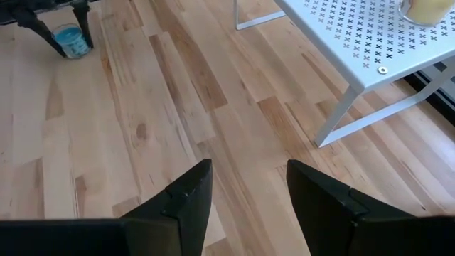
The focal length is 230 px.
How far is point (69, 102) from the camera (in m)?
0.411
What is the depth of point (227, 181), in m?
0.340
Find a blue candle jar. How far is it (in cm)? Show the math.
Location: (68, 35)
Edges: (63, 25), (79, 57)
Size in pixels = sqrt((79 - 63)^2 + (57 - 25)^2) = 36 px
Physical size ≈ 6.8 cm
Depth = focal length * physical size / size in pixels = 230 * 6.8 / 36 = 43.4 cm
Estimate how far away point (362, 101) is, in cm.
40.7
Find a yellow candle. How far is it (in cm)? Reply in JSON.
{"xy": [425, 11], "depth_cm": 25.4}
